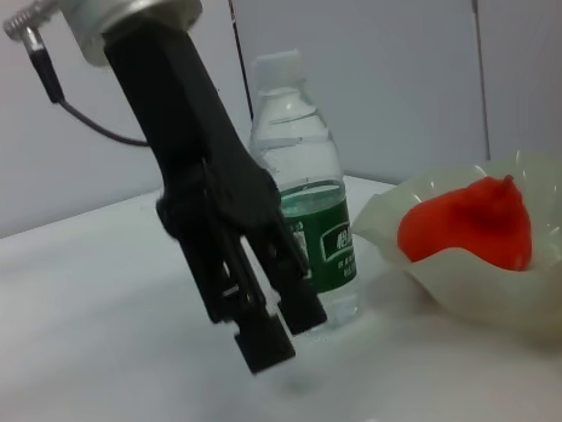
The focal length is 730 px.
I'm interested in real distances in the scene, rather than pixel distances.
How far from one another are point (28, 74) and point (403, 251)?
524 mm

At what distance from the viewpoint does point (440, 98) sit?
673 mm

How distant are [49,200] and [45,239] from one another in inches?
3.00

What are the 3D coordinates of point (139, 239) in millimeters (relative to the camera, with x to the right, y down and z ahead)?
(-143, 29, 738)

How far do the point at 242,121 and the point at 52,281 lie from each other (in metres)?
0.385

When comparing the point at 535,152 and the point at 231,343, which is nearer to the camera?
the point at 231,343

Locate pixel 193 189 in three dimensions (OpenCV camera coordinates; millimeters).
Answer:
(-37, -9, 310)

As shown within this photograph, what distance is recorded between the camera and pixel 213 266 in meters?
0.313

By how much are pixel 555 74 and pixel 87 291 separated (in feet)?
1.351

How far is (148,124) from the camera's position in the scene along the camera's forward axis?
12.55 inches

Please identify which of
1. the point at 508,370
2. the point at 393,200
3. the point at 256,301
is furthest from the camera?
the point at 393,200

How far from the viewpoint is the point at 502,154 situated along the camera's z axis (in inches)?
24.91

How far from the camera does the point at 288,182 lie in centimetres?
44.5

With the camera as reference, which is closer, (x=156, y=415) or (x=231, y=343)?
(x=156, y=415)

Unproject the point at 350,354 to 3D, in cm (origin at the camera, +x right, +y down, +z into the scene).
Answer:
(4.2, 8.7, 44.2)

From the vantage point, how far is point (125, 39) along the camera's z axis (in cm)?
31.4

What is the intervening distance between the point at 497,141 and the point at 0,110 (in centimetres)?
53.0

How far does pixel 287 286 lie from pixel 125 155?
58.3 cm

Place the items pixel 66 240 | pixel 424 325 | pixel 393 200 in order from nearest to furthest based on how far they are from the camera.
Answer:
pixel 424 325 → pixel 393 200 → pixel 66 240

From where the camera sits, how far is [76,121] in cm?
85.7

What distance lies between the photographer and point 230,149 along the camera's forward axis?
0.328 metres

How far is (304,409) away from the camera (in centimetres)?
39.4

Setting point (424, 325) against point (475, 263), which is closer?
point (475, 263)
